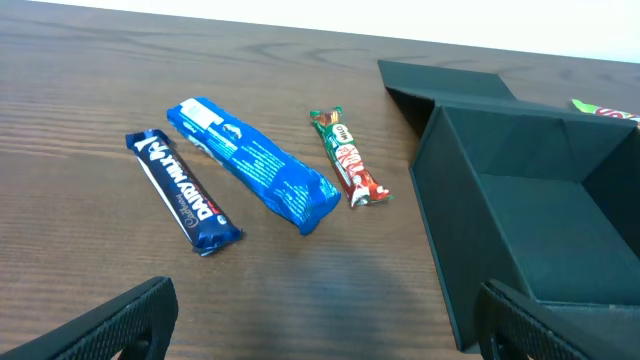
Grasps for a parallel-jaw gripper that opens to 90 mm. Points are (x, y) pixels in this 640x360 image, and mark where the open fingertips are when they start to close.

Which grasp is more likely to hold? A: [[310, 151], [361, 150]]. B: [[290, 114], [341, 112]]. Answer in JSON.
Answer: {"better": "A", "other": "slips"}

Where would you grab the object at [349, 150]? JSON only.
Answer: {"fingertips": [[311, 161], [367, 154]]}

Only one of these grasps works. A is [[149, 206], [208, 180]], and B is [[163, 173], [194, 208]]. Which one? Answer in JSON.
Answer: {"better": "A", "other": "too_narrow"}

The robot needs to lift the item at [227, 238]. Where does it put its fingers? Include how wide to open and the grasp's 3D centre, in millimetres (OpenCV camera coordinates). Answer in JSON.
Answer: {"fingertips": [[147, 204], [206, 178]], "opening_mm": 51, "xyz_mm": [-122, 9, 274]}

